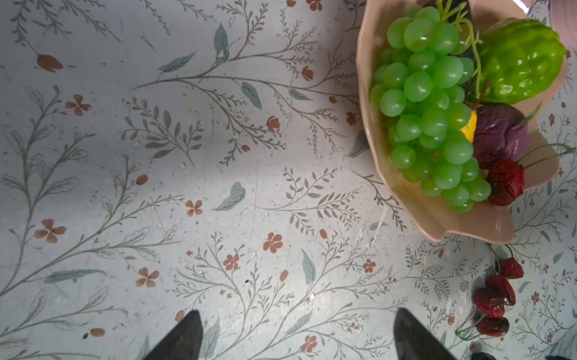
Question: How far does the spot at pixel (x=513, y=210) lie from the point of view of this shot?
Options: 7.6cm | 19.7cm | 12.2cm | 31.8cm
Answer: 31.8cm

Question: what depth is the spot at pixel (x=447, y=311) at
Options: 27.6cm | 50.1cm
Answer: 27.6cm

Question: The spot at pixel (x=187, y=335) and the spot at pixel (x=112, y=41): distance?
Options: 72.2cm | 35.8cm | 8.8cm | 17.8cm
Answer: 17.8cm

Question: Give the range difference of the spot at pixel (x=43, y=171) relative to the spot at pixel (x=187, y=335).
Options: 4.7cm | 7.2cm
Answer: 7.2cm

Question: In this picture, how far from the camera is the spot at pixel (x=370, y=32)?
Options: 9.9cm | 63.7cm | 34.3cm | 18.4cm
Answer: 18.4cm

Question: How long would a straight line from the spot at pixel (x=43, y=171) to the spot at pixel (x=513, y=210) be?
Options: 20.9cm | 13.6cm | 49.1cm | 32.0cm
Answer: 49.1cm

